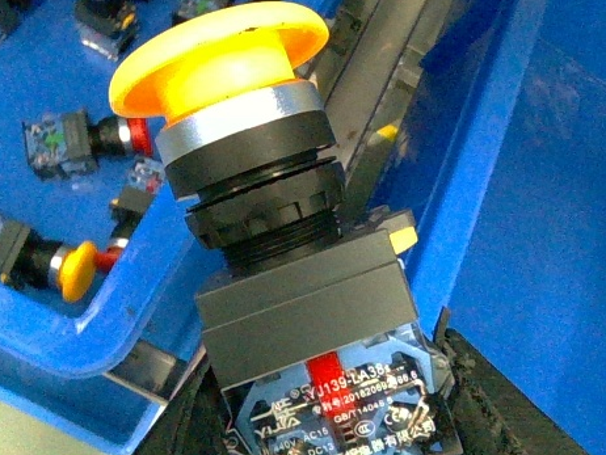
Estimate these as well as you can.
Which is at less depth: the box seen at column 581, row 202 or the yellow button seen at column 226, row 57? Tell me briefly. The yellow button, it seems.
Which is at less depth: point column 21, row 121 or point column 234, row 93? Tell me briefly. Point column 234, row 93, it seems.
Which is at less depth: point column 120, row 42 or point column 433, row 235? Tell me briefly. Point column 433, row 235, it seems.
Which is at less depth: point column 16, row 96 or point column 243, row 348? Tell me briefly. Point column 243, row 348, it seems.
